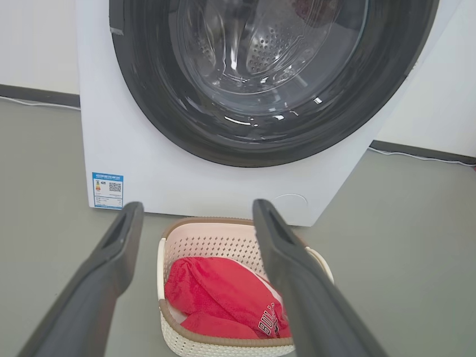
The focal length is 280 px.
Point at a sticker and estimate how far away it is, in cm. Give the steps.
Location: (105, 182)
Edges: (93, 190), (122, 191)
Span in the image = sqrt((122 - 93)^2 + (191 - 190)^2) = 29 px
Physical span: about 7.0 cm
Distance = focal length * physical span / span in the image = 280 * 7.0 / 29 = 67.6 cm
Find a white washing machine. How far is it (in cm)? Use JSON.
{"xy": [249, 66], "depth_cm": 52.2}
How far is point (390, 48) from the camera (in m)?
0.448
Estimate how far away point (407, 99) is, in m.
1.224
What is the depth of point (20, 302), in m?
0.522
